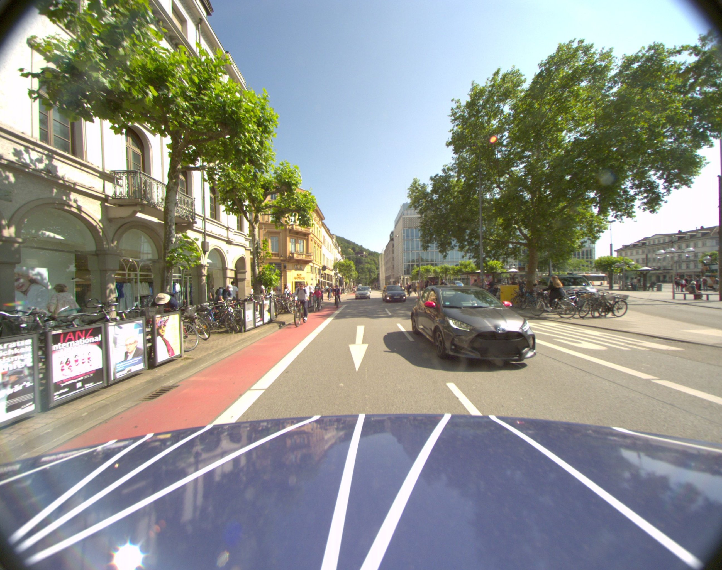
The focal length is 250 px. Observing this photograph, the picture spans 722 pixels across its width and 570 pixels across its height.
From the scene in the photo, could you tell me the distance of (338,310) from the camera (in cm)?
1713

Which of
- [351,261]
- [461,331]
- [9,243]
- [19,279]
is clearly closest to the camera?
[461,331]

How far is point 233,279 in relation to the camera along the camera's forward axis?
55.5 ft

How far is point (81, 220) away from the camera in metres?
7.67

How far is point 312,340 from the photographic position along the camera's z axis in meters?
7.78

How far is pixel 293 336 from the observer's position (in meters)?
8.81

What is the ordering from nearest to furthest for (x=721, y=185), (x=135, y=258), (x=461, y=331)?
(x=461, y=331) < (x=135, y=258) < (x=721, y=185)

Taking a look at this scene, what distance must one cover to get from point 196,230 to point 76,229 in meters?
5.12

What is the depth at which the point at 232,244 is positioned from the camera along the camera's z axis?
1682 cm

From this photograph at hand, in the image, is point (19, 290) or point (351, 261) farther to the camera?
point (351, 261)

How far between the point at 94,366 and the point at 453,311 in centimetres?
652

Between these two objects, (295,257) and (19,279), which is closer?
(19,279)

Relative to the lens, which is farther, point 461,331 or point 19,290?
point 19,290

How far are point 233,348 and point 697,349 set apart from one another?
11.8m

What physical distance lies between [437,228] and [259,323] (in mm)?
19059

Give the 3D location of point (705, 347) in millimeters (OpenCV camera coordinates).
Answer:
(8557, 1490, 6328)

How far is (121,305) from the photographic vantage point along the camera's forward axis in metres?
10.1

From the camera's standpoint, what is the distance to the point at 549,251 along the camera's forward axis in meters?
19.5

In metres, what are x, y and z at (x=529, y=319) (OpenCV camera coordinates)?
(7.49, 1.40, 11.35)

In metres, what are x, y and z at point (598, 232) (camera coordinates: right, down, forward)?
(23.17, -5.46, 24.91)

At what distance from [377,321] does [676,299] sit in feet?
79.1

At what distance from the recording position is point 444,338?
17.4ft

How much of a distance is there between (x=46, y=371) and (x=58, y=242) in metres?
7.23
